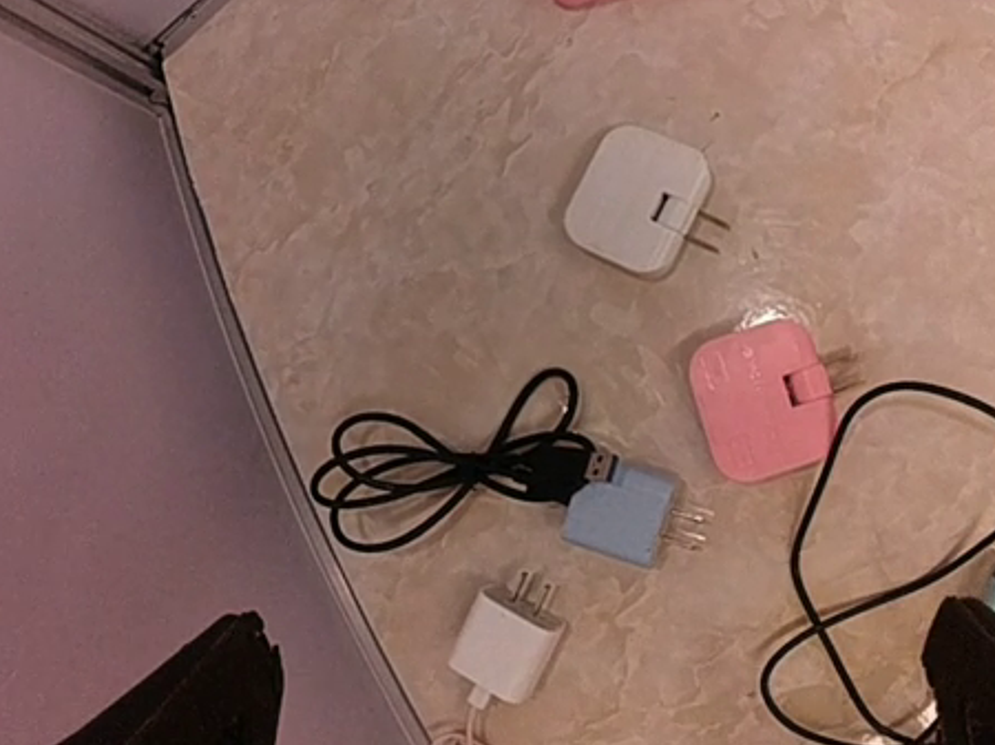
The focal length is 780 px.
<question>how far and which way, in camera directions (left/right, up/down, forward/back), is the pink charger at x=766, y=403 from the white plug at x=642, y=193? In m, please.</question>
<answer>Right: 0.051 m, then down: 0.094 m, then back: 0.037 m</answer>
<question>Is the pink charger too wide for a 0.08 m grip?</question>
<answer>No</answer>
